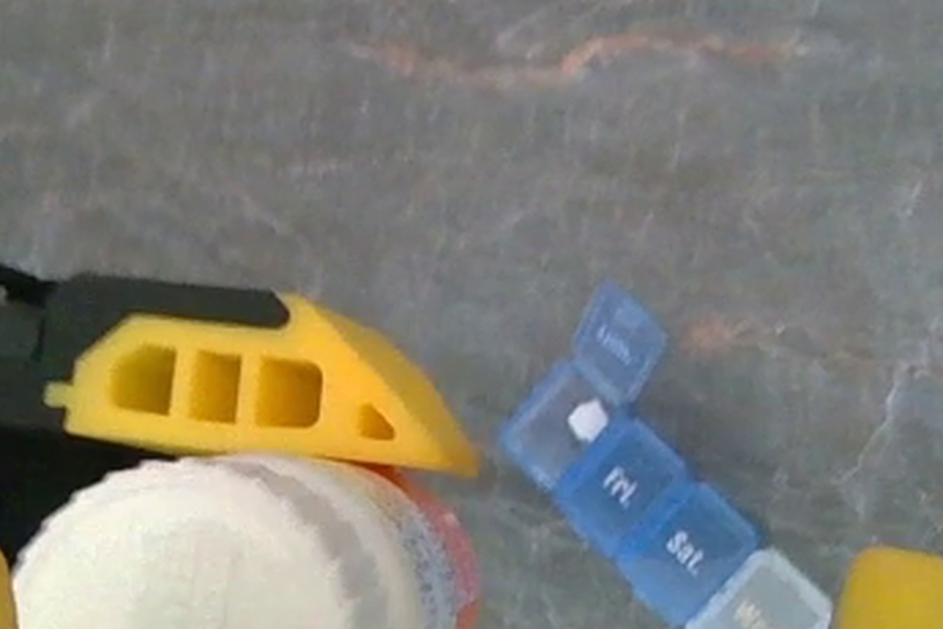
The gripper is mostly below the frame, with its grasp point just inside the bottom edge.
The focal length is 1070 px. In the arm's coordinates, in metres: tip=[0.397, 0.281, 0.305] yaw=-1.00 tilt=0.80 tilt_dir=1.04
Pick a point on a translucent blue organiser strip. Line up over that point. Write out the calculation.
Translucent blue organiser strip: pixel (690, 551)
Where the gripper would land: (800, 496)
Offset right in the image ≈ -0.031 m
Offset up in the image ≈ -0.016 m
Image right, in the arm's axes = (cos(yaw), sin(yaw)) = (cos(-1.00), sin(-1.00)) = (0.540, -0.841)
Image up, in the arm's axes = (-sin(yaw), cos(yaw)) = (0.841, 0.540)
Move = offset right × image right + offset up × image up = -0.031 × (0.540, -0.841) + (-0.016) × (0.841, 0.540) = (-0.030, 0.017) m
Goal = tip + move = (0.397, 0.281) + (-0.030, 0.017) = (0.367, 0.298) m
Distance to move = √((-0.030)² + 0.017²) = 0.034 m
Lined up before the move (within 0.02 m)? 0.034 ≥ 0.02, so no
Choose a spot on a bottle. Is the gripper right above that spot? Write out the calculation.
Bottle: pixel (244, 619)
Where the gripper would land: (800, 496)
Offset right in the image ≈ -0.024 m
Offset up in the image ≈ -0.004 m
Image right, in the arm's axes = (cos(yaw), sin(yaw)) = (cos(-1.00), sin(-1.00)) = (0.540, -0.841)
Image up, in the arm's axes = (-sin(yaw), cos(yaw)) = (0.841, 0.540)
Move = offset right × image right + offset up × image up = -0.024 × (0.540, -0.841) + (-0.004) × (0.841, 0.540) = (-0.016, 0.018) m
Goal = tip + move = (0.397, 0.281) + (-0.016, 0.018) = (0.381, 0.299) m
Distance to move = √((-0.016)² + 0.018²) = 0.024 m
Lined up (within 0.02 m)? 0.024 ≥ 0.02, so no
